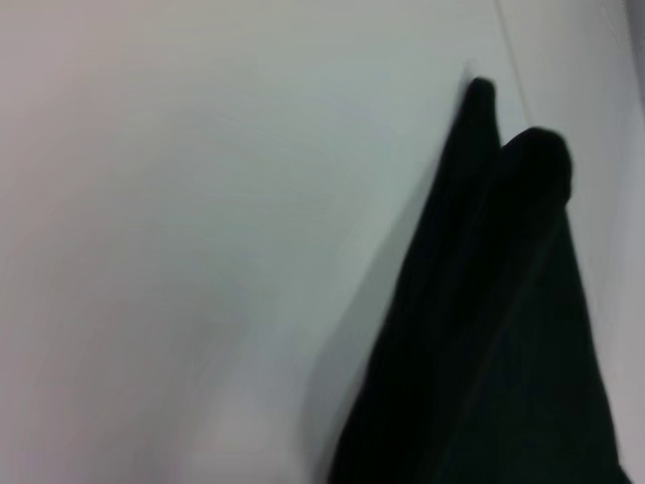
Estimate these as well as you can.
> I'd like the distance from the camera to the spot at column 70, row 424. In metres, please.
That's 0.123 meters.
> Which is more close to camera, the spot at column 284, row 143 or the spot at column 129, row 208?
The spot at column 129, row 208 is nearer the lens.
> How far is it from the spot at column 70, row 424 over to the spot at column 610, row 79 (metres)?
About 0.753 meters, straight-line.
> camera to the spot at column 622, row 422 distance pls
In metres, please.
Somewhere near 0.697 meters.
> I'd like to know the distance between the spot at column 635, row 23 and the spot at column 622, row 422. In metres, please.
I get 0.553 meters.
